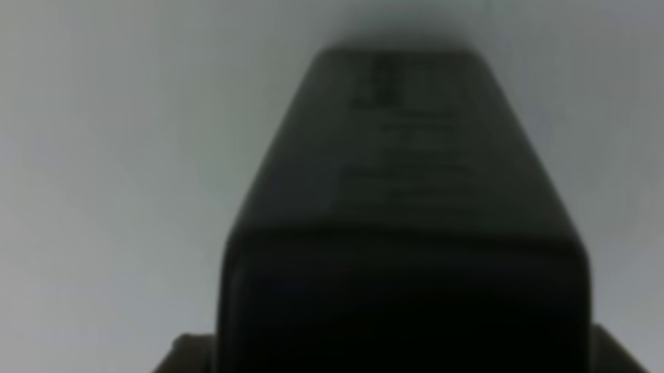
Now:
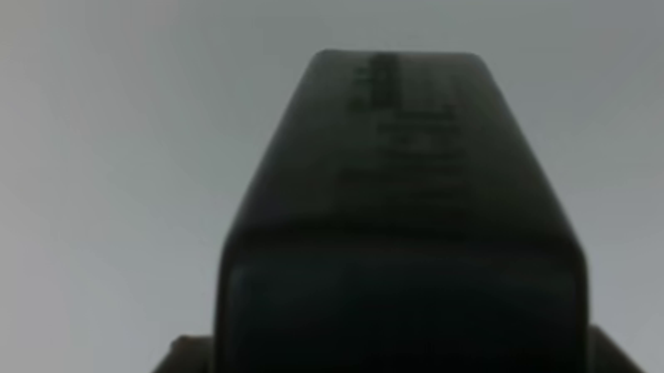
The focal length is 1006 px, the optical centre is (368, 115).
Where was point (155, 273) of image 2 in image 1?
[123, 227]
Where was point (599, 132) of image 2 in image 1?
out of view
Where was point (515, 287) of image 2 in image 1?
on the gripper
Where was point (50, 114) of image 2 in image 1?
out of view
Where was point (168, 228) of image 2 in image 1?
[139, 168]
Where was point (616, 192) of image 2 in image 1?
out of view
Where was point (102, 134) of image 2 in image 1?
[41, 37]
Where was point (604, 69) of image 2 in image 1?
out of view
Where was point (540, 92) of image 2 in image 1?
out of view
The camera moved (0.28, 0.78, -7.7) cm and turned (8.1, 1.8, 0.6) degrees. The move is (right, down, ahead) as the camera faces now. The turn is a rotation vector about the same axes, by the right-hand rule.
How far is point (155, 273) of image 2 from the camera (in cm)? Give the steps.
Same point in image 1: (123, 227)
Lens distortion: small
Corrected for the turn = (123, 227) rotated by (-8.1, -1.8, -0.6) degrees = (84, 379)
Parallax in y = 379 - 273 = 106 px
Pixels from centre = 379 - 115 = 264 px
Depth = (focal length * move down - pixels from centre * move ahead) / parallax = (1006 * 0.78 - 264 * (-7.7)) / 106 = (784.68 - (-2032.8)) / 106 = 2817.48 / 106 = 26.6 cm
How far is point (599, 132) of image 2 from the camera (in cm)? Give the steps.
Same point in image 1: out of view, so can't triangulate
Estimated depth ~ 26.7 cm
